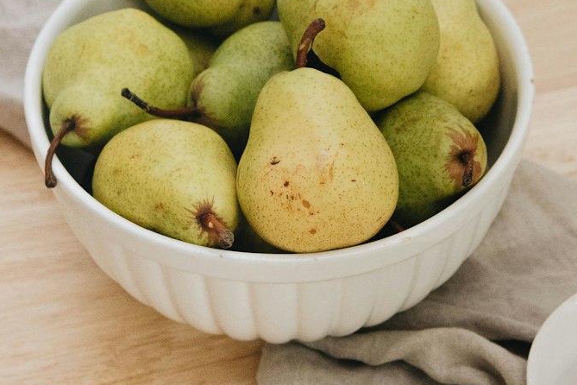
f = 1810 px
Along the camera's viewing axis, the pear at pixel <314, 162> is 82.2cm out.
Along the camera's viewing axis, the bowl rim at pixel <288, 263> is 83.7cm out.
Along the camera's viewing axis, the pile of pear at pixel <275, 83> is 86.1cm out.
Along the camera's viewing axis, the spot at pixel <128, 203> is 85.8cm out.
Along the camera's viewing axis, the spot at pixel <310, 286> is 85.2cm out.
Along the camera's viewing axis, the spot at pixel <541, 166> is 103.5cm out.
